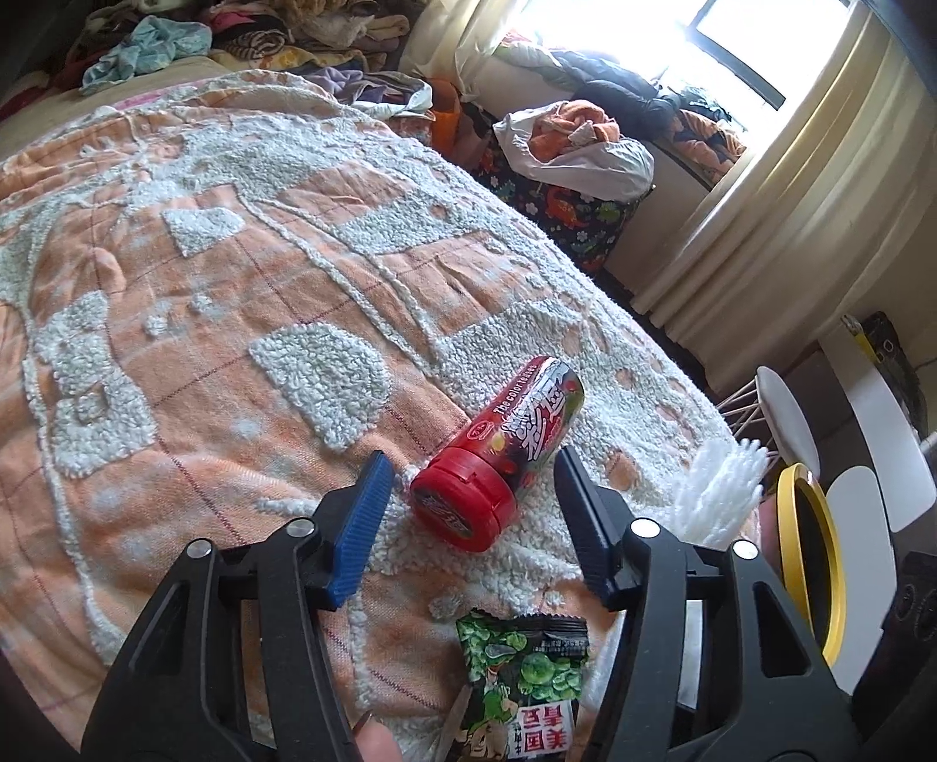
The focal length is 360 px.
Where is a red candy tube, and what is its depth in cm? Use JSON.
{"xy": [498, 462], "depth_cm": 11.5}
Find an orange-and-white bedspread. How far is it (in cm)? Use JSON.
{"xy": [233, 292], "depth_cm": 13.4}
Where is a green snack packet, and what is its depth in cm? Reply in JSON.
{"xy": [520, 673], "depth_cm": 8.8}
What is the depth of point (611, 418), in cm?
20.1
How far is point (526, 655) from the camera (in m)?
0.09
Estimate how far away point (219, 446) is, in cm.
9.8
